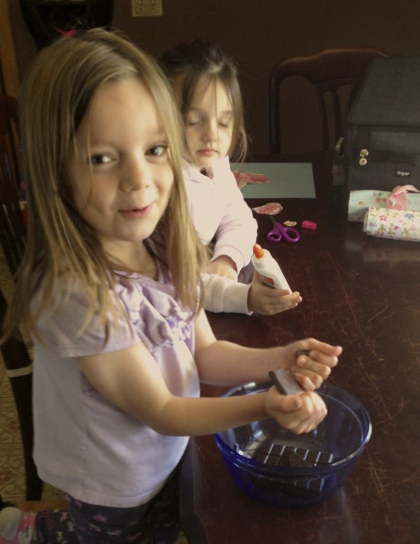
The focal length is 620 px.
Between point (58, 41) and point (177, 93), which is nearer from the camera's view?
point (58, 41)

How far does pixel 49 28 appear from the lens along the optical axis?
2.76 m

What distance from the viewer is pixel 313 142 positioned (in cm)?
311

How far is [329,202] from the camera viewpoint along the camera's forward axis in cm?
154

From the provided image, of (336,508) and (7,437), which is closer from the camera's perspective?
(336,508)

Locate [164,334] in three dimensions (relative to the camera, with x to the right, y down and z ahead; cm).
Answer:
(-6, 8, 82)

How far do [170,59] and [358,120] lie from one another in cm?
44

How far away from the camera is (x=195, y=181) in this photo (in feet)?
4.49

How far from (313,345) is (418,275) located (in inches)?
19.5

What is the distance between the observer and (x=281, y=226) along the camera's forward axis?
1398mm

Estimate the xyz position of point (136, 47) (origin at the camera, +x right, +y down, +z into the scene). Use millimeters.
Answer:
(-97, -296, 817)

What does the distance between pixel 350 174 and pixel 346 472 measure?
0.86 meters

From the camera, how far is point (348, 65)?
209 centimetres

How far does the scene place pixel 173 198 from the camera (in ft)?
2.89

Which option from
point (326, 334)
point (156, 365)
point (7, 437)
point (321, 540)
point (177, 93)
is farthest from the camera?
point (7, 437)

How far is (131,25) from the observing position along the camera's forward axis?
284cm

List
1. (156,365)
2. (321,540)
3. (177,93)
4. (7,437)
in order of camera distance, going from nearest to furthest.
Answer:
(321,540) < (156,365) < (177,93) < (7,437)

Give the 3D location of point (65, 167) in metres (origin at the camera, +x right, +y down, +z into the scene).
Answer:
(-0.17, -0.13, 0.74)

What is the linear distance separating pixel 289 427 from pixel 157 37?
253 cm

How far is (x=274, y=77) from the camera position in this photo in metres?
2.05

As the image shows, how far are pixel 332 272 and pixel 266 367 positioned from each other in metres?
0.40

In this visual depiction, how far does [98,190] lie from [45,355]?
26cm

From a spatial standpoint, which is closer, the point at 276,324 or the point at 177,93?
the point at 276,324
